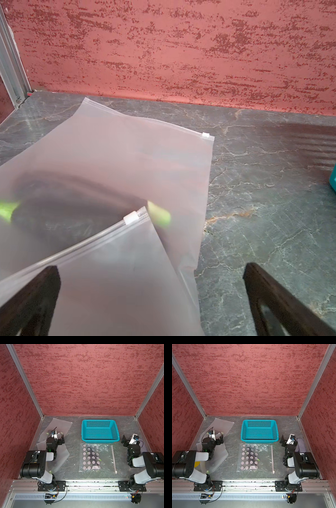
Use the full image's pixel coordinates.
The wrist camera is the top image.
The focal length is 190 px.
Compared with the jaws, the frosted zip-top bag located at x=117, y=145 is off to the left.
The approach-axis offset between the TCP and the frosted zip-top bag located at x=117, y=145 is 21 centimeters.
